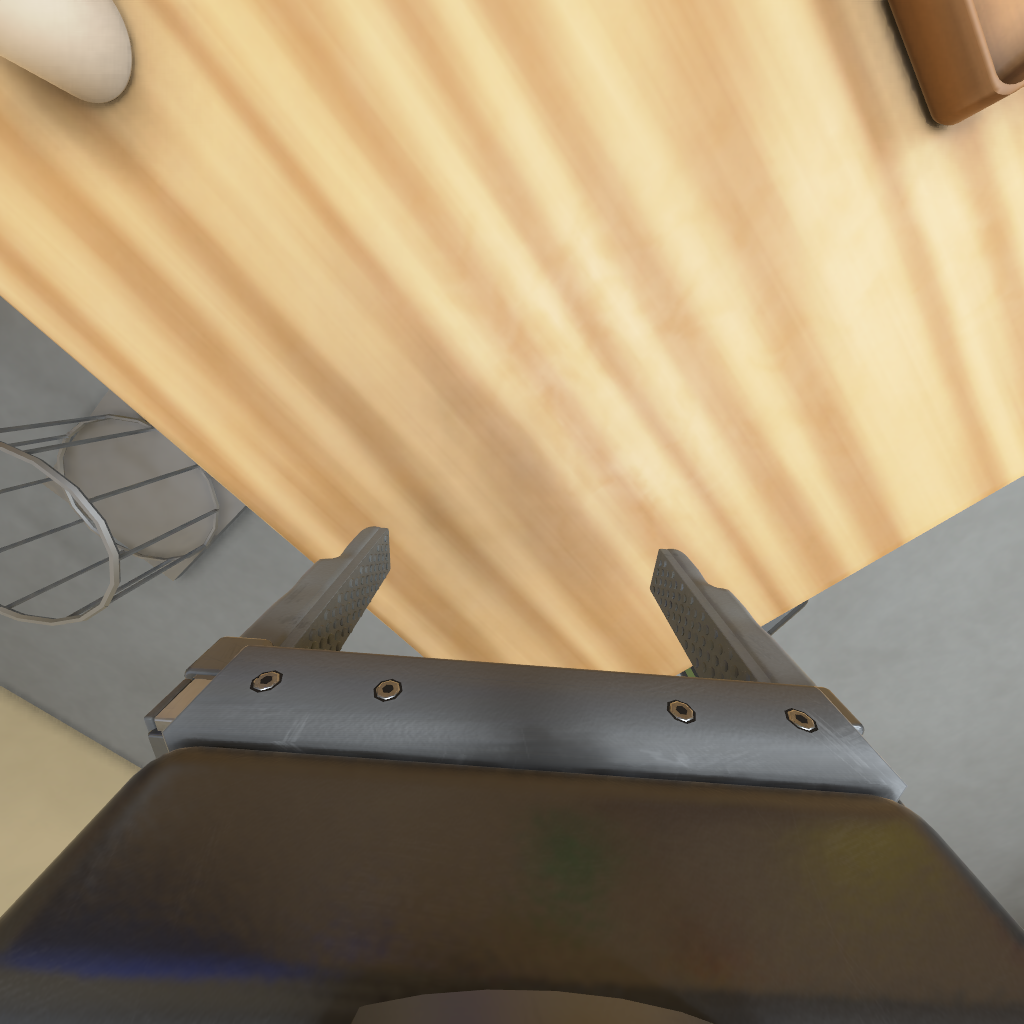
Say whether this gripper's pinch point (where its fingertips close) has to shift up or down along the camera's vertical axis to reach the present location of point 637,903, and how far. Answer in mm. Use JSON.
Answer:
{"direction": "down", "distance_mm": 22}

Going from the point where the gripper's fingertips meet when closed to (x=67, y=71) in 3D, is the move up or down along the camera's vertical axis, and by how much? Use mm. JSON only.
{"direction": "up", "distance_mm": 224}

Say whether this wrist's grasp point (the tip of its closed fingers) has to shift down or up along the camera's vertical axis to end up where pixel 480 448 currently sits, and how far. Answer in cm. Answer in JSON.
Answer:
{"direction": "up", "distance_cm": 6.3}

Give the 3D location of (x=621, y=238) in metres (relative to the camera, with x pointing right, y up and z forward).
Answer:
(0.062, 0.155, 0.218)

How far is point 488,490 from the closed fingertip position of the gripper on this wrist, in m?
0.12

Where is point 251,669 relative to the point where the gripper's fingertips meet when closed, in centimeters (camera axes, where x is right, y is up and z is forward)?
(-5.0, -0.8, -9.5)

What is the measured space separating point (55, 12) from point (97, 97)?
38 millimetres

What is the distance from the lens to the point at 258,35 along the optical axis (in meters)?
0.19

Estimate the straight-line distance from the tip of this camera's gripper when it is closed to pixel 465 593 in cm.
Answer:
15.6

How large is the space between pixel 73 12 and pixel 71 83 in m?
0.03

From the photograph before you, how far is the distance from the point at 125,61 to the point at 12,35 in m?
0.04

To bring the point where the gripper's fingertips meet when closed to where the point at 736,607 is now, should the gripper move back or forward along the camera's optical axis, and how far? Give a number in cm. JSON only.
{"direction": "back", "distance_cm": 4.2}

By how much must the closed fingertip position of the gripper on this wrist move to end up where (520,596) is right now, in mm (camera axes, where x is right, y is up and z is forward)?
(2, -47, 144)

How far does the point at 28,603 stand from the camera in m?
1.22

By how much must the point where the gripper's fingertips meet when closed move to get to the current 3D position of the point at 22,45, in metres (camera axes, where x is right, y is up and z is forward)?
(-0.211, 0.217, 0.000)

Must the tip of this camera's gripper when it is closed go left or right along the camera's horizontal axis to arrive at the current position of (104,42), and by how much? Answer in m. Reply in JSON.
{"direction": "left", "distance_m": 0.195}

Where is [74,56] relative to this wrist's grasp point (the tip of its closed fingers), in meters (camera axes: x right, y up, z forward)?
(-0.203, 0.227, 0.013)

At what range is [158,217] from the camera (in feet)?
0.72

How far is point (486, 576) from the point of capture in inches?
11.83

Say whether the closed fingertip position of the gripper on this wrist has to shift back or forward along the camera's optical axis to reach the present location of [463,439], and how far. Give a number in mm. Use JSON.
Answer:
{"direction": "forward", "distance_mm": 99}
